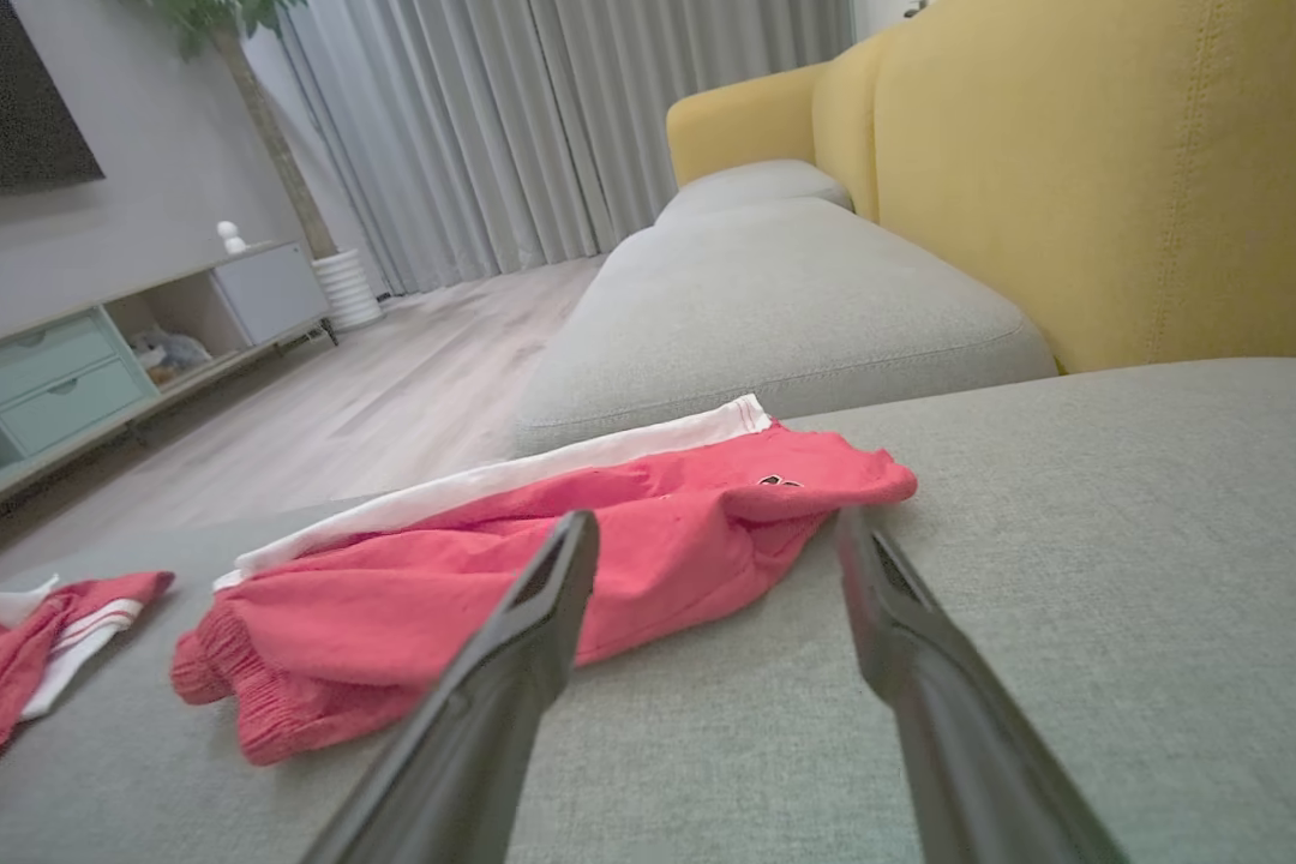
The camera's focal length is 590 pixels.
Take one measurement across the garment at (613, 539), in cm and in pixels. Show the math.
Physical size ≈ 30.5 cm
Endpoints: (172, 678), (887, 454)
Size in pixels = sqrt((887 - 172)^2 + (678 - 454)^2) = 749 px
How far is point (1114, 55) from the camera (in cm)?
44.4
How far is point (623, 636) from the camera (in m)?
0.210
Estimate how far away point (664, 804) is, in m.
0.173
